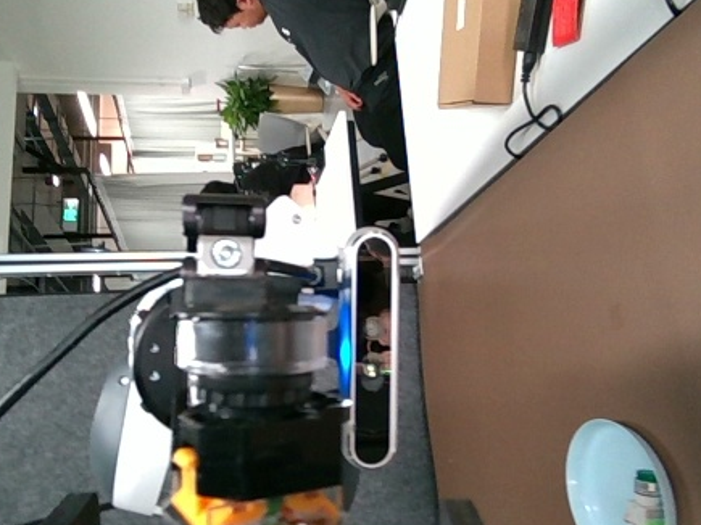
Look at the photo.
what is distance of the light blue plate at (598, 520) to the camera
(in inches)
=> It's roughly 30.4 inches from the lens.
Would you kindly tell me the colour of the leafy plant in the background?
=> Green
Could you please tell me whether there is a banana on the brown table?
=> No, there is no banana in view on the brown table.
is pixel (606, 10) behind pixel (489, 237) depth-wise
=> no
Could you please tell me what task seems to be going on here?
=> A robot arm seems to be set up at a brown table for handling tabletop items, perhaps the small bottle-like object on the dish.
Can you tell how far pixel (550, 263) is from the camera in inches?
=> 35.8 inches.
